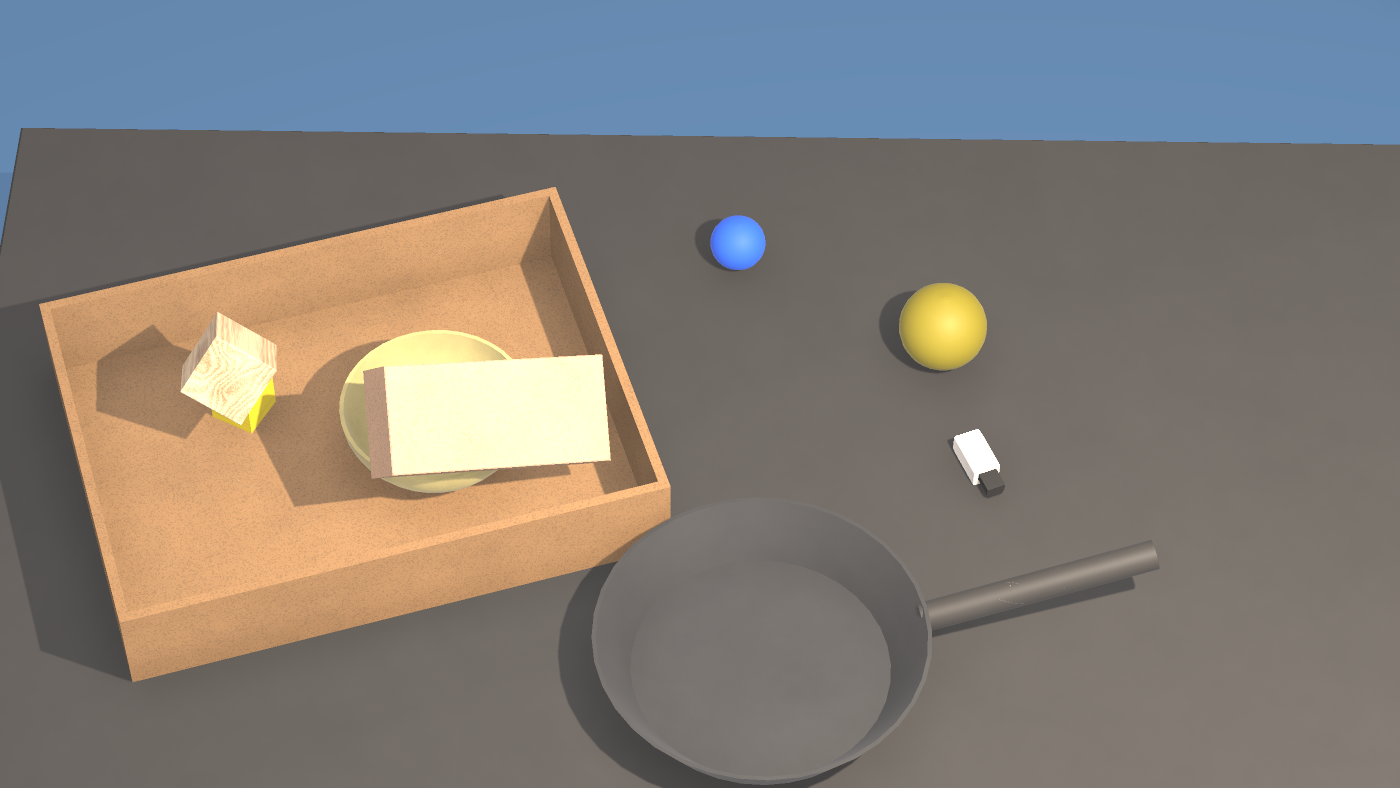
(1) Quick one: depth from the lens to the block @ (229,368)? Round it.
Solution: Approx. 8 feet.
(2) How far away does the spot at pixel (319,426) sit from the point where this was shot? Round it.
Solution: Approx. 8 feet.
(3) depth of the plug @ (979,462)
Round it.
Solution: Approx. 8 feet.
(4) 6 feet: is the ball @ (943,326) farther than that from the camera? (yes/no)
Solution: Yes.
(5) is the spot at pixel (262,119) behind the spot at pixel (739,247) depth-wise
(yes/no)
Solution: Yes.
